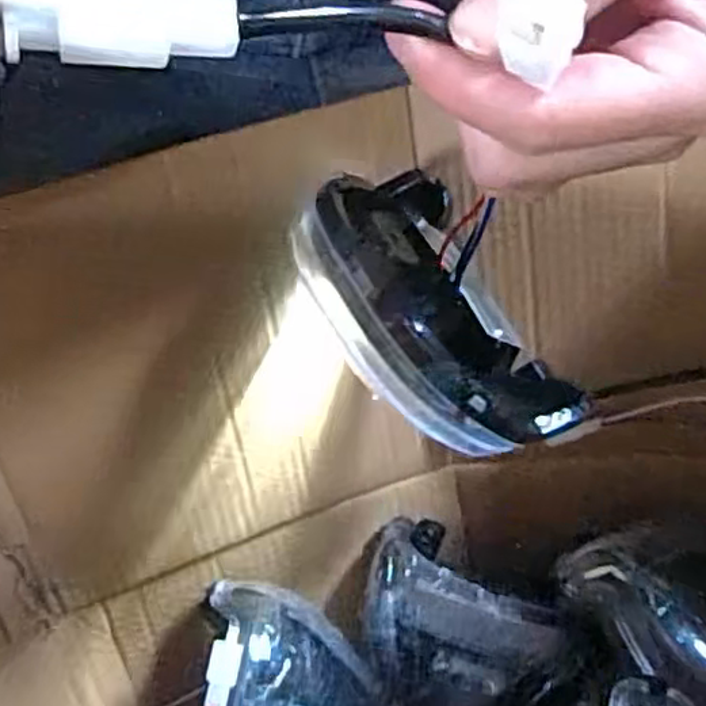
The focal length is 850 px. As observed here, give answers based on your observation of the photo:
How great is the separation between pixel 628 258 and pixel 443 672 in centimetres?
24.1

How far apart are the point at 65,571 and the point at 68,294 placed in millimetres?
141

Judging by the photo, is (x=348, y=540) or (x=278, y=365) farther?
(x=348, y=540)

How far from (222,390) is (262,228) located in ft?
0.27

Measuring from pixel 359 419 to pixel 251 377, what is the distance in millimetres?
69

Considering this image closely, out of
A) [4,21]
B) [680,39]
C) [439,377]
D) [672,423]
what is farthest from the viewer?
[672,423]

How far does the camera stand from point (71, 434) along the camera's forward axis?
38.4 centimetres

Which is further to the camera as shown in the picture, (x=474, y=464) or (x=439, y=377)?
(x=474, y=464)

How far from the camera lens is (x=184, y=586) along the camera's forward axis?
455 mm

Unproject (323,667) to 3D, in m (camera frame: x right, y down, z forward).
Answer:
(-0.016, 0.162, 0.439)

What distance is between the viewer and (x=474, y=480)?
49.5 cm

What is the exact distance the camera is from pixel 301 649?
1.414 ft

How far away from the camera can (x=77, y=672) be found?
0.43 meters

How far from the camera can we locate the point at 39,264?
1.164 ft

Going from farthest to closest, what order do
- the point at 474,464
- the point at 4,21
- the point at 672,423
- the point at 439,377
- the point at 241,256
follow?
the point at 474,464
the point at 672,423
the point at 241,256
the point at 439,377
the point at 4,21

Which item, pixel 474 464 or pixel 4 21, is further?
pixel 474 464

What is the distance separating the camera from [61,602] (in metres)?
0.42

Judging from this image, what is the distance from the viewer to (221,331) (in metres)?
0.40

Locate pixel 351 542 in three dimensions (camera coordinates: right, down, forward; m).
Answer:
(-0.001, 0.109, 0.488)

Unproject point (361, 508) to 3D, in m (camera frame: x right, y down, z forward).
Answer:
(0.004, 0.088, 0.482)

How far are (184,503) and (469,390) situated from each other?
194mm

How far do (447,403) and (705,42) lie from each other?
15.7 cm

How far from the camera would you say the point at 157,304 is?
383 mm
